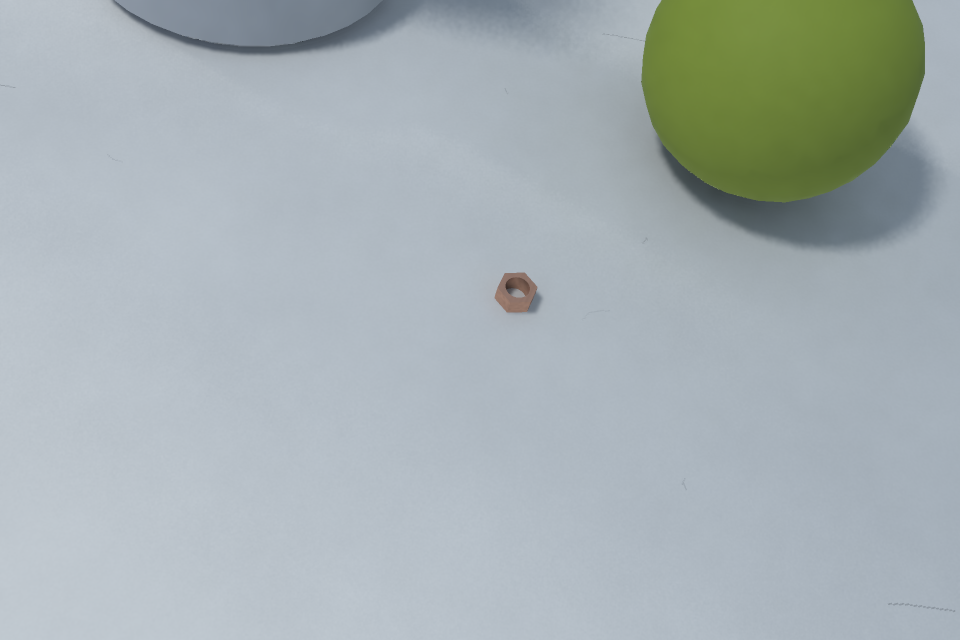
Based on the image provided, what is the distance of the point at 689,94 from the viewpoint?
0.862 ft

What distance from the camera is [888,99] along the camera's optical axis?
255 mm

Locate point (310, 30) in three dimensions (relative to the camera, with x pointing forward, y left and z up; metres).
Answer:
(0.301, 0.052, 0.088)

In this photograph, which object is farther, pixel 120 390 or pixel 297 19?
pixel 297 19

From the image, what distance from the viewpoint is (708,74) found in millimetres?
257

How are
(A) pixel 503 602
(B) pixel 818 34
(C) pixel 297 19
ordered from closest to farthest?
(A) pixel 503 602 < (B) pixel 818 34 < (C) pixel 297 19

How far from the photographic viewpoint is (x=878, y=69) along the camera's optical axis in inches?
9.85

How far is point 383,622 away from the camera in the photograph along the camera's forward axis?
213 millimetres

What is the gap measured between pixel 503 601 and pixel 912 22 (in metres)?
0.181

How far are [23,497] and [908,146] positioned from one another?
0.285m

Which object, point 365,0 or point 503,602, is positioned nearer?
point 503,602

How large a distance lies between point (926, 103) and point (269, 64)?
0.224 metres

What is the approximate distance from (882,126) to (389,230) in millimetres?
134

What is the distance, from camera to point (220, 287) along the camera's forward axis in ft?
0.831

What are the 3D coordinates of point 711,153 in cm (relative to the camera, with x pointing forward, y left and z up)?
(26.9, -6.3, 4.5)

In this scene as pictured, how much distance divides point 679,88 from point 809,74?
0.034 metres

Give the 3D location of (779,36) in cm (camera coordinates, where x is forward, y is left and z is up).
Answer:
(24.7, -7.5, 7.1)

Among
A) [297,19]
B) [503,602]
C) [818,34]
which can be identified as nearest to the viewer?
[503,602]

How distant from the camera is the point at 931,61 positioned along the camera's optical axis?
35.8cm

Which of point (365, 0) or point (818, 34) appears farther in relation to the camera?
point (365, 0)

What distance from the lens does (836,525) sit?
0.804ft

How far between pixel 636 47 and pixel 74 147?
0.182 meters

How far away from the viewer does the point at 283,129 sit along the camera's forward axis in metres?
0.287
